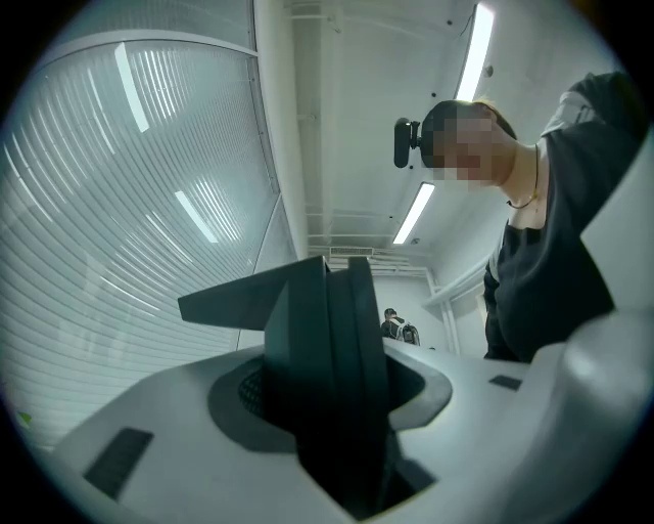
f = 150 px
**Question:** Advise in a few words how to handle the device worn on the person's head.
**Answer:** Gently, without knocking or twisting it.

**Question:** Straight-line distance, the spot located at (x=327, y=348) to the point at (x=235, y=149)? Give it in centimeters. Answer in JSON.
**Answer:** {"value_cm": 92}

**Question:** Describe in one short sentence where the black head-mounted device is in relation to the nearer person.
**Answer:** The black device is on the front of the nearer person's head.

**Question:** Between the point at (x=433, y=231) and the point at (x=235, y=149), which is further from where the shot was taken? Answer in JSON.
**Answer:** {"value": "point at (x=433, y=231)"}

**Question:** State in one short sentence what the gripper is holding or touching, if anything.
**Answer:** The gripper does not appear to be holding anything.

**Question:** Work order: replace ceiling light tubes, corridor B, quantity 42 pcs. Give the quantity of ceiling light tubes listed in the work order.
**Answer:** 42 pcs

